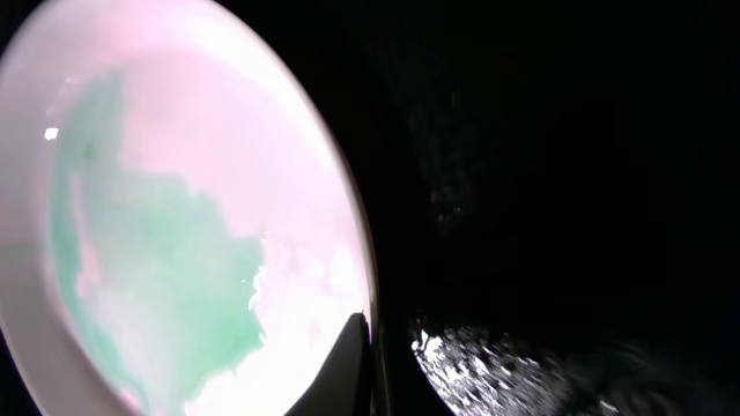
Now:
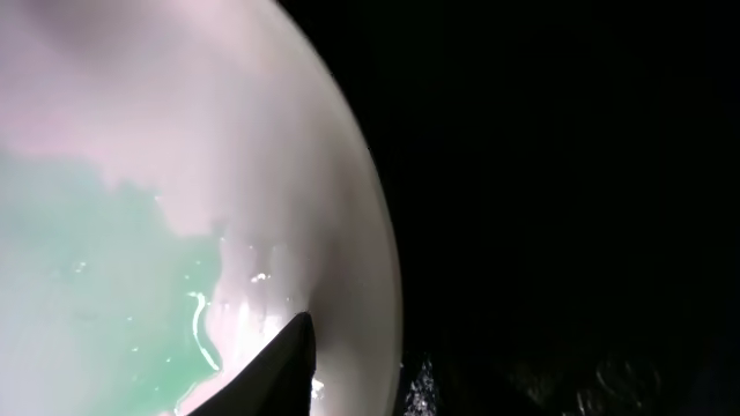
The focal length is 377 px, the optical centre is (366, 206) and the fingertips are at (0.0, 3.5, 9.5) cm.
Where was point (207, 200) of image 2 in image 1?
[255, 211]
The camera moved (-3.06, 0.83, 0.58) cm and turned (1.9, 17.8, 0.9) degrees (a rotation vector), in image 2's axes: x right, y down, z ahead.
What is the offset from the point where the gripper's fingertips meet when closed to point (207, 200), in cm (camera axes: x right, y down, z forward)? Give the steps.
Same point in image 1: (255, 211)
Lens distortion: small
Without the rotation = (255, 211) rotated by (-1.9, -17.8, -0.9) degrees = (110, 228)
Shift in x = 110 - 207 = -97 px
Pixels from centre = 110 - 366 = -256 px
Depth = (focal length * move right - pixels from centre * move ahead) / shift = (377 * (-3.06) - (-256) * 0.58) / (-97) = (-1153.62 - (-148.48)) / (-97) = -1005.14 / (-97) = 10.4 cm
Right of the camera = (x - centre x) * depth / focal length = (207 - 366) * 10.4 / 377 = -4.4 cm
Down from the camera = (y - centre y) * depth / focal length = (200 - 206) * 10.4 / 377 = -0.2 cm
From the fingertips = (right, down, depth) - fingertips = (-4.4, -0.2, 10.4) - (0.0, 3.5, 9.5) = (-4.4, -3.7, 0.9) cm
Would the fingertips close on that exact spot? no
